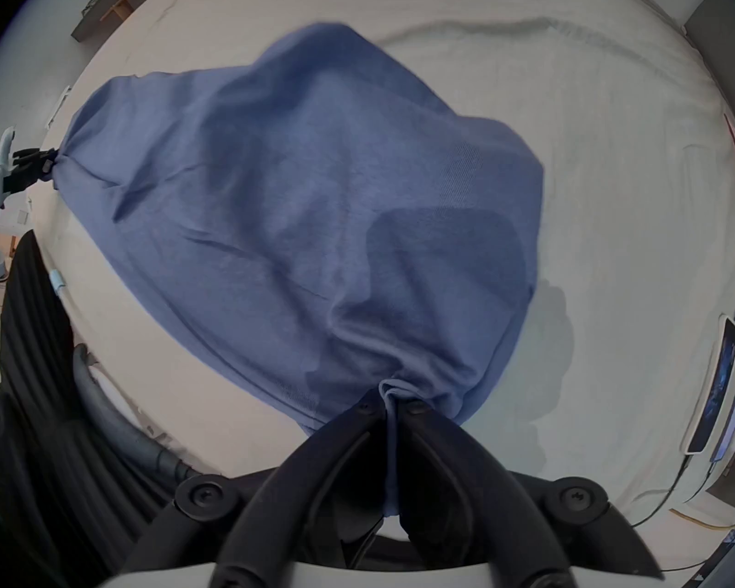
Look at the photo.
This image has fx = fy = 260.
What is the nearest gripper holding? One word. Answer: Fabric
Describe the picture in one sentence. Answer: A black gripper in the foreground holds a piece of blue fabric spread over a pale surface, while another dark gripper holds its far corner at the left.
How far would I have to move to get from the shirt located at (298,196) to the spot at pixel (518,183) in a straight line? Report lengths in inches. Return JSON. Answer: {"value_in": 4.6}
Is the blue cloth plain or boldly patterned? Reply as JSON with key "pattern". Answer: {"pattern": "plain"}
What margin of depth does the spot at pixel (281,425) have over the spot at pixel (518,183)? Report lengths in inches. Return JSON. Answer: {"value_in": 0.8}
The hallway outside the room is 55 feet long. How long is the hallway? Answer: The hallway is 55 feet long.
